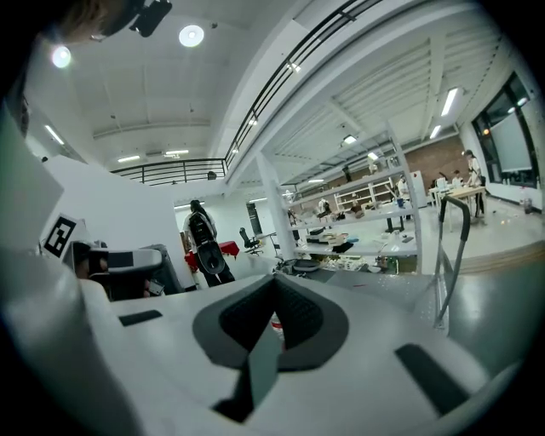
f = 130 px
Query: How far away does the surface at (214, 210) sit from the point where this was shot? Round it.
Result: around 520 cm
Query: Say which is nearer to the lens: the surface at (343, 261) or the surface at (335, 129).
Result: the surface at (343, 261)
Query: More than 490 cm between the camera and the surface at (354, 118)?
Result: no
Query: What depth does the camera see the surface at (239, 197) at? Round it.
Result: around 593 cm
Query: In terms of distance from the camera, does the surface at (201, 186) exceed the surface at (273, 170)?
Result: yes
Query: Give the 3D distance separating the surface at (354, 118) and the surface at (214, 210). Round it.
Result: around 562 cm
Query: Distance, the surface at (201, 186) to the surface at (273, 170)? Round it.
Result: around 293 cm
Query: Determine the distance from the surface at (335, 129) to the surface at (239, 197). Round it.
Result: around 476 cm
